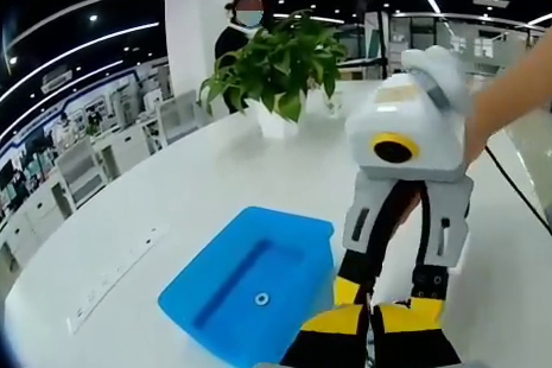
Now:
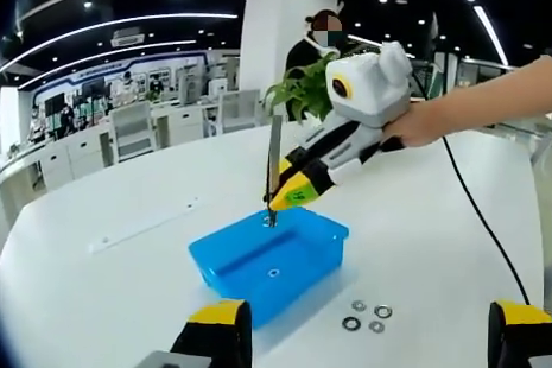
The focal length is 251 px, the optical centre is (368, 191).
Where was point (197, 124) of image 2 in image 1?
[141, 143]
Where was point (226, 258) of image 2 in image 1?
[201, 299]
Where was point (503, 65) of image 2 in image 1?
[436, 13]
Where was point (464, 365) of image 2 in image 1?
[504, 341]
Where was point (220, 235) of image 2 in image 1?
[187, 274]
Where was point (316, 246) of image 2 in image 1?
[298, 251]
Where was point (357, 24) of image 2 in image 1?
[281, 1]
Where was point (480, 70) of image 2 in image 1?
[412, 22]
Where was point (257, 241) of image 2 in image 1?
[229, 265]
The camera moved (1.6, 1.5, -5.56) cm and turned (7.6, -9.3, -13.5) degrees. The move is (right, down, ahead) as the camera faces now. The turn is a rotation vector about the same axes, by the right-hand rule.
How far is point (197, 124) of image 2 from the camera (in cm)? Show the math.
Match in image 1: (141, 143)
Lens distortion: too large to triangulate
Depth by eye ≈ 206.8 cm
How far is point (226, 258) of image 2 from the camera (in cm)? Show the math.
Match in image 1: (201, 299)
Lens distortion: too large to triangulate
Depth by eye ≈ 27.7 cm
